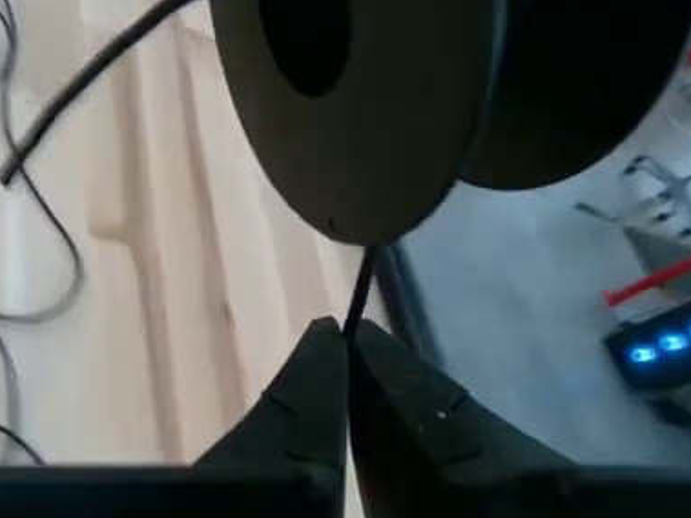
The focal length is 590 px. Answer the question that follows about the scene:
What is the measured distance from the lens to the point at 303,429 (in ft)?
0.212

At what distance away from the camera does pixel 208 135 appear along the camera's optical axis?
424 millimetres

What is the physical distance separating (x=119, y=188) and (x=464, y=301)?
1.808 meters

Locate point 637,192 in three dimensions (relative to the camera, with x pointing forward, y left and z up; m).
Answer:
(3.846, -1.809, 0.418)

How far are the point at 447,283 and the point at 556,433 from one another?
61.1cm

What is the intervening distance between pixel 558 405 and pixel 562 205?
127.3 centimetres

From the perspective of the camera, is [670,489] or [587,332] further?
[587,332]

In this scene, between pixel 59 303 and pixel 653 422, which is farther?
pixel 653 422

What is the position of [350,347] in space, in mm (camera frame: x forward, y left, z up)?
(90, -1, -13)

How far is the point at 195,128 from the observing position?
0.418m

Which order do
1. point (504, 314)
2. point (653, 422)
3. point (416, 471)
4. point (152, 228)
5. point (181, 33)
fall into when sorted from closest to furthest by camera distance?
point (416, 471) → point (152, 228) → point (181, 33) → point (504, 314) → point (653, 422)

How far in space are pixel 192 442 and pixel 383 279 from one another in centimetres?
21.1

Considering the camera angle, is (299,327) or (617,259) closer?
(299,327)

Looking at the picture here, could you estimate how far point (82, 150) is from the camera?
0.344 meters

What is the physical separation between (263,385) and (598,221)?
323.3cm

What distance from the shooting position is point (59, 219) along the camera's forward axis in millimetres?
311

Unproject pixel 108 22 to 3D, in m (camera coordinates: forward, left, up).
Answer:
(0.414, 0.176, 0.175)

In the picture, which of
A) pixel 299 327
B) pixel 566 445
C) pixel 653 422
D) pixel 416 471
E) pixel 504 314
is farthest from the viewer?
pixel 653 422

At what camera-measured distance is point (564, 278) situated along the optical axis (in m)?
2.646

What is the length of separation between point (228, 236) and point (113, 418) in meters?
0.148

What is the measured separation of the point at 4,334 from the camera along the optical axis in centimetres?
26.2

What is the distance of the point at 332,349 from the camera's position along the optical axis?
0.089 metres

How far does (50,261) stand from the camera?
295 millimetres
